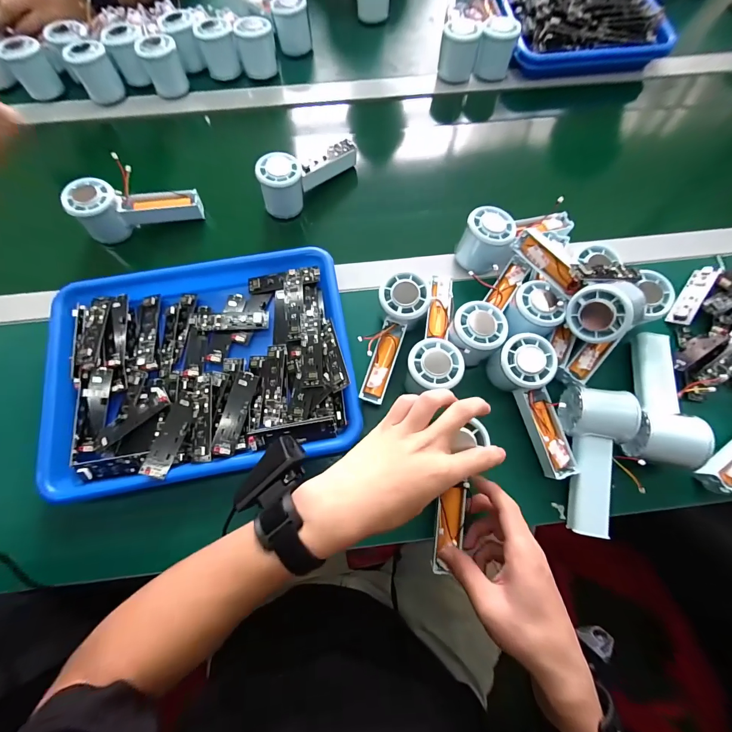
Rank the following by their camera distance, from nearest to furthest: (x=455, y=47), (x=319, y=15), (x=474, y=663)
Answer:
1. (x=474, y=663)
2. (x=455, y=47)
3. (x=319, y=15)

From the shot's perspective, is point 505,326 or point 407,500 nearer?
point 407,500

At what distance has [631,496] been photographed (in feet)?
1.345

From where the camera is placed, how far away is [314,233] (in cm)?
56.8

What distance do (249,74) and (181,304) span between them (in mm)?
427

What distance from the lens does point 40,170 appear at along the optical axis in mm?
591

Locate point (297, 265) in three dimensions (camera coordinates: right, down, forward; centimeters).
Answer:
(-8.7, -12.6, 43.3)

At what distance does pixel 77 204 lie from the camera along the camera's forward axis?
42.2 centimetres

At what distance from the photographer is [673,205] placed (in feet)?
3.042

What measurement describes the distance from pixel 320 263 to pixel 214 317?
145 mm

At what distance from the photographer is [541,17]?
0.546 meters

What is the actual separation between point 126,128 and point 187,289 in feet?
1.300

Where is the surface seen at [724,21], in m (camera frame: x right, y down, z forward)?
(0.698, -0.671, 0.669)

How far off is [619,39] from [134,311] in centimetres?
83.3

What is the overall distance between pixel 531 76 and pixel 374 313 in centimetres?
51.8

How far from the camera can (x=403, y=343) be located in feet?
1.333

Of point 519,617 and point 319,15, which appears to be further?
point 319,15

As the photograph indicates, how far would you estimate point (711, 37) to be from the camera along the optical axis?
0.698m

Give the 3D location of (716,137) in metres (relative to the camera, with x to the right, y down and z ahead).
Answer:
(0.789, -0.515, 0.774)

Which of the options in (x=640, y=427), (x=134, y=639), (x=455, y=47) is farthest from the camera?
(x=455, y=47)

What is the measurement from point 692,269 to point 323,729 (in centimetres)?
64.7

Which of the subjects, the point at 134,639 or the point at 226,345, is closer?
the point at 134,639

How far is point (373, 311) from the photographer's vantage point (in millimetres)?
419
